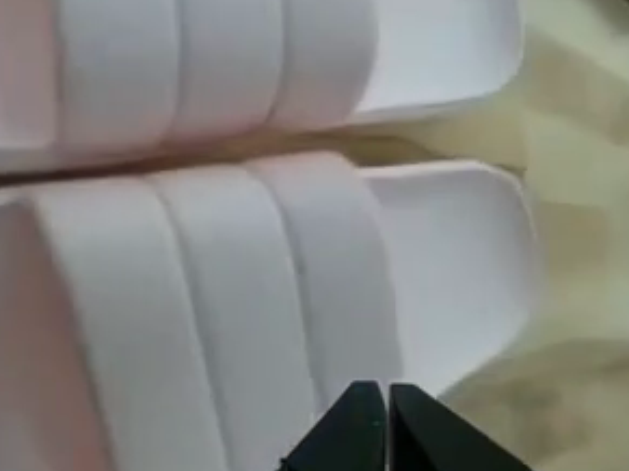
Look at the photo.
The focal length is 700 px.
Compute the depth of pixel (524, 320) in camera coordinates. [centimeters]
27.5
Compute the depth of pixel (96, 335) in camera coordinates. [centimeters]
13.4
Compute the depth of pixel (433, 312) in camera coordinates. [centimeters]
24.3
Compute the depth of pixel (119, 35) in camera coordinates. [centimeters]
14.2
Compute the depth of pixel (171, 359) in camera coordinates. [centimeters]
14.0
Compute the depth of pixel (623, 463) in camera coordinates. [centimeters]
41.3
